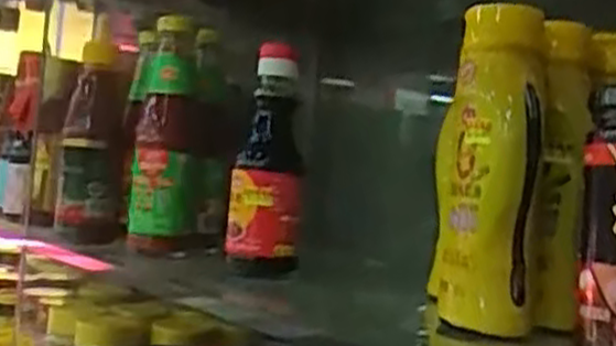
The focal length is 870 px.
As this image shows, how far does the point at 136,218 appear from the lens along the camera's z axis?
2.239 ft

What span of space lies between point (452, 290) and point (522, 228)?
0.045 metres

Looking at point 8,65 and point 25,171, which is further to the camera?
point 8,65

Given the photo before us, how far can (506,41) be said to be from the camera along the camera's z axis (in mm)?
423

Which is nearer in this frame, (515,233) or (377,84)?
(515,233)

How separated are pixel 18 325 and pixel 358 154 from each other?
1.565 feet

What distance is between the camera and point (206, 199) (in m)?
0.707

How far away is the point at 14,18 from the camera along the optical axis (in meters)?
1.261

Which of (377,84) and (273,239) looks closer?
(273,239)

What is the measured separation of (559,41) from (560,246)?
106 mm

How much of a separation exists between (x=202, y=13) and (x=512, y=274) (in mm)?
445

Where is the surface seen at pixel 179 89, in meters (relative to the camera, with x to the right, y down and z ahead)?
(-0.105, -0.068, 0.703)

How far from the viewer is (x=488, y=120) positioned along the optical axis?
0.412 metres

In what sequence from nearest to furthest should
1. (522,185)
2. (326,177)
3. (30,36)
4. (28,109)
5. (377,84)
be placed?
(522,185) < (28,109) < (377,84) < (326,177) < (30,36)

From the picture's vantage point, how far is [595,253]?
0.365 meters

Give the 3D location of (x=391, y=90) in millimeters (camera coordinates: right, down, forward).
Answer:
(99, -97, 1016)

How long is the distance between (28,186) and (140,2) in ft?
0.762

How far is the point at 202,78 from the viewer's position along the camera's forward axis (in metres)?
0.714

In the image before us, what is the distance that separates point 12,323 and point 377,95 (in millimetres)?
542

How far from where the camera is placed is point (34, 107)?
33.77 inches

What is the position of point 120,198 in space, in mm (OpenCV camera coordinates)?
(-158, 22, 734)

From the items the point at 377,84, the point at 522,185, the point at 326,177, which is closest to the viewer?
the point at 522,185

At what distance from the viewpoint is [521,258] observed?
415 millimetres
